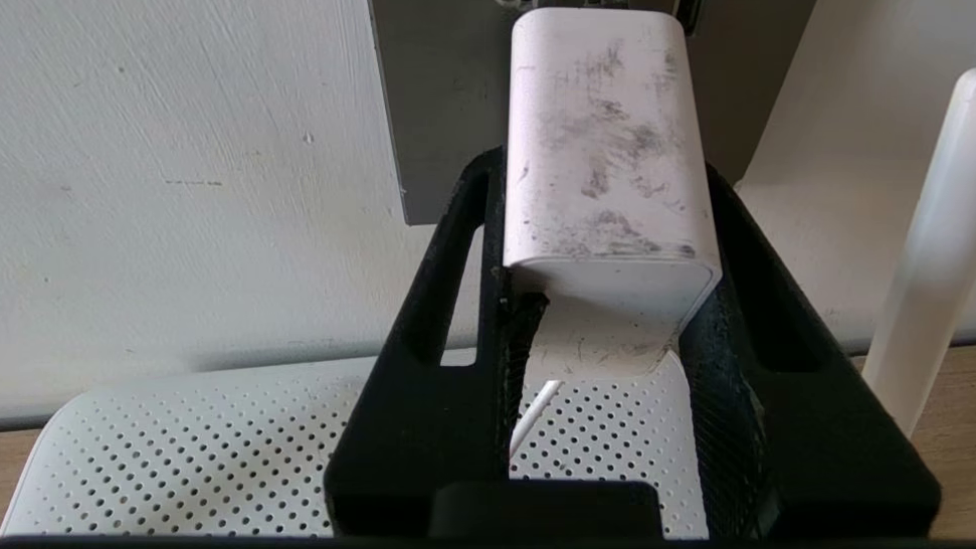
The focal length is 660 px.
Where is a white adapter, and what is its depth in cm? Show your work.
Pixel: (610, 227)
Endpoints: (507, 193), (708, 193)
Apparent span = 708 - 507 = 201 px
True span ≈ 3.0 cm
Depth = focal length × true span / apparent span = 660 × 3.0 / 201 = 9.9 cm
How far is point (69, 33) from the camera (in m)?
0.131
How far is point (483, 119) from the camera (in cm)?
14.5
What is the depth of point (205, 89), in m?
0.144
